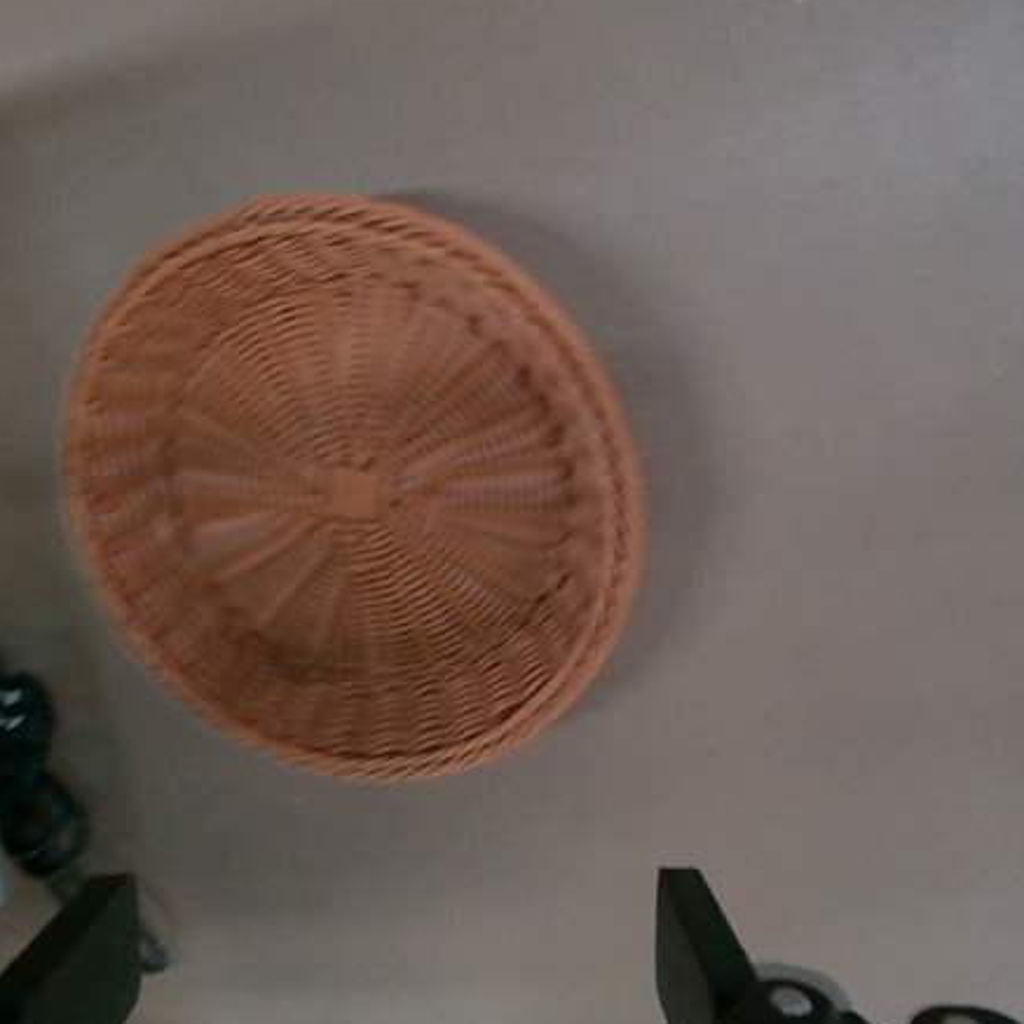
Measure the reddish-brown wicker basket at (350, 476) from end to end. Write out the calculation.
Physical span: about 28.8 cm
Opposite edges: (135, 270), (567, 702)
Apparent span = sqrt((567 - 135)^2 + (702 - 270)^2) = 611 px
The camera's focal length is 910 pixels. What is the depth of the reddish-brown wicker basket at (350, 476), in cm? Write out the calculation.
Distance = focal length * physical span / apparent span = 910 * 28.8 / 611 = 42.9 cm
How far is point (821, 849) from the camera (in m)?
0.516
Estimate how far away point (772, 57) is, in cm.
39.8
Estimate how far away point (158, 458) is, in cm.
48.2
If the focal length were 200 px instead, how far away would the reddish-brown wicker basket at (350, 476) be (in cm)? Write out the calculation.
Distance = focal length * physical span / apparent span = 200 * 28.8 / 611 = 9.4 cm
